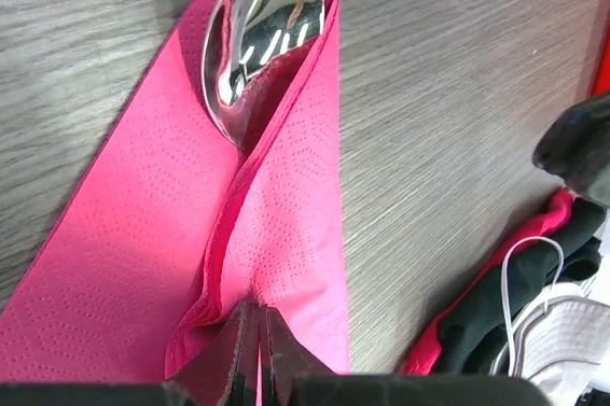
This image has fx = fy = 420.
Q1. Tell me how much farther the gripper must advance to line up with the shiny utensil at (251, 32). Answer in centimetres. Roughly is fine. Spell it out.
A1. Three centimetres.

